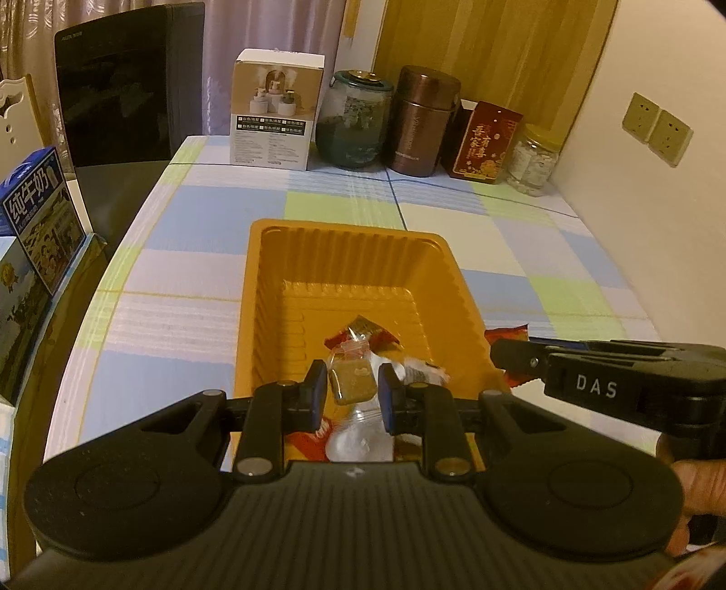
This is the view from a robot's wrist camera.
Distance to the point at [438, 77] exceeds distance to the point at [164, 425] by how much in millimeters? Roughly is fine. ~409 mm
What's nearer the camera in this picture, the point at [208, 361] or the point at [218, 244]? the point at [208, 361]
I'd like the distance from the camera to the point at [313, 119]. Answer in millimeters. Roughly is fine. ~475 mm
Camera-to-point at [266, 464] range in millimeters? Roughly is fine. ~61 mm
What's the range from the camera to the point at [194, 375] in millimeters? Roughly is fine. ~272 mm
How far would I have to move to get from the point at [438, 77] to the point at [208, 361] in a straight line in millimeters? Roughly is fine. ~542 mm
